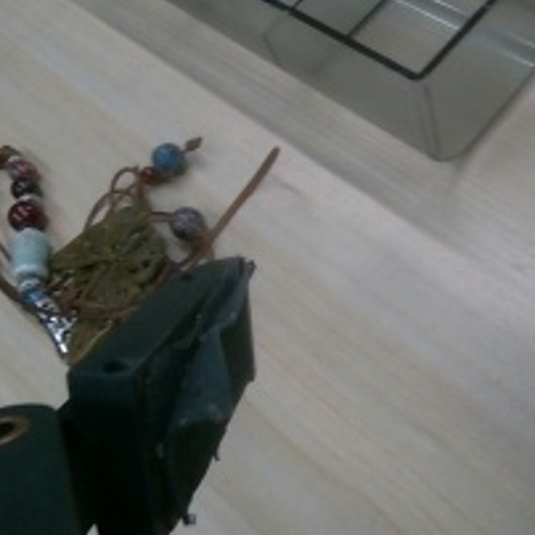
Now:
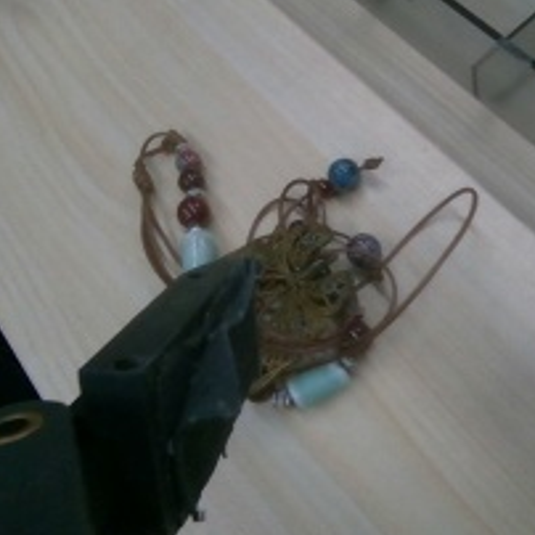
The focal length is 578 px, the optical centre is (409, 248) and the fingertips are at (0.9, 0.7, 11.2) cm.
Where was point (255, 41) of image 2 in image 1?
[90, 57]
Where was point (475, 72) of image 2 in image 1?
[267, 41]
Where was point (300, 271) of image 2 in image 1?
[121, 248]
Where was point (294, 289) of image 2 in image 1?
[115, 265]
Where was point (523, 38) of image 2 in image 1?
[313, 7]
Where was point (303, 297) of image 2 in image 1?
[120, 270]
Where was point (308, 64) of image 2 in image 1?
[139, 71]
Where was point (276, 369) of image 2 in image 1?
[95, 337]
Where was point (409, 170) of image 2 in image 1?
[233, 148]
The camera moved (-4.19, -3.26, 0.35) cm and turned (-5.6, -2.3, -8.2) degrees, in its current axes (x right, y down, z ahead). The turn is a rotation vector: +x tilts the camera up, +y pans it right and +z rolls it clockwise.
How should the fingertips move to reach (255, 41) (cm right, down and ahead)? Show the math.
Match in image 1: (90, 57)
Lens distortion: small
With the camera's turn undone = (90, 57) rotated by (5.6, 2.3, 8.2) degrees = (142, -47)
Disparity in x = 142 - 255 = -113 px
Pixels from centre = 142 - 409 = -267 px
Depth = (focal length * move right - pixels from centre * move ahead) / disparity = (578 * (-4.19) - (-267) * 0.35) / (-113) = (-2421.82 - (-93.45)) / (-113) = -2328.37 / (-113) = 20.6 cm
Right of the camera = (x - centre x) * depth / focal length = (255 - 409) * 20.6 / 578 = -5.5 cm
Down from the camera = (y - centre y) * depth / focal length = (41 - 248) * 20.6 / 578 = -7.4 cm
Offset = (right, down, depth) - fingertips = (-5.5, -7.4, 20.6) - (0.9, 0.7, 11.2) = (-6.4, -8.1, 9.4) cm
Between the fingers? no
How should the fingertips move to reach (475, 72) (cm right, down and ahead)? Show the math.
Match in image 1: (267, 41)
Lens distortion: small
With the camera's turn undone = (267, 41) rotated by (5.6, 2.3, 8.2) degrees = (322, -41)
Disparity in x = 322 - 475 = -153 px
Pixels from centre = 322 - 409 = -87 px
Depth = (focal length * move right - pixels from centre * move ahead) / disparity = (578 * (-4.19) - (-87) * 0.35) / (-153) = (-2421.82 - (-30.45)) / (-153) = -2391.37 / (-153) = 15.6 cm
Right of the camera = (x - centre x) * depth / focal length = (475 - 409) * 15.6 / 578 = 1.8 cm
Down from the camera = (y - centre y) * depth / focal length = (72 - 248) * 15.6 / 578 = -4.8 cm
Offset = (right, down, depth) - fingertips = (1.8, -4.8, 15.6) - (0.9, 0.7, 11.2) = (0.9, -5.5, 4.4) cm
Between the fingers? no
